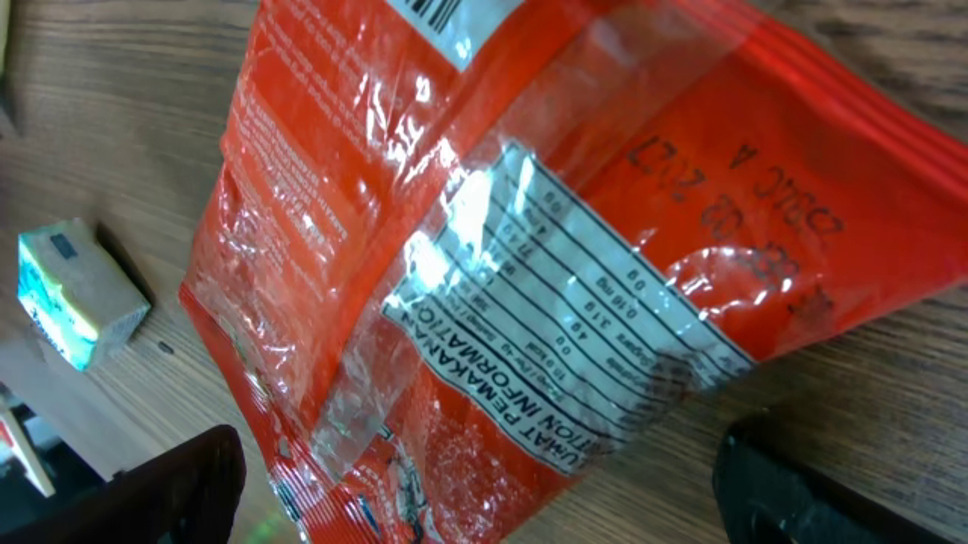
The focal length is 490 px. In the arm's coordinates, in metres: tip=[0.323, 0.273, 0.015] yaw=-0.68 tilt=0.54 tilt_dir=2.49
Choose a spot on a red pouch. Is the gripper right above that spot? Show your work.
Red pouch: pixel (569, 201)
Going straight down, the gripper lands at: (478, 450)
Gap right in the image ≈ 0.017 m
Gap up in the image ≈ 0.055 m
Image right, in the arm's axes = (cos(yaw), sin(yaw)) = (cos(-0.68), sin(-0.68)) = (0.778, -0.629)
Image up, in the arm's axes = (-sin(yaw), cos(yaw)) = (0.629, 0.778)
Move = gap right * image right + gap up * image up = 0.017 * (0.778, -0.629) + 0.055 * (0.629, 0.778) = (0.048, 0.032) m
New position = tip + move = (0.323, 0.273) + (0.048, 0.032) = (0.371, 0.305) m
Length of the move = sqrt(0.048^2 + 0.032^2) = 0.058 m
Lined up (within 0.02 m)? 0.058 >= 0.02, so no
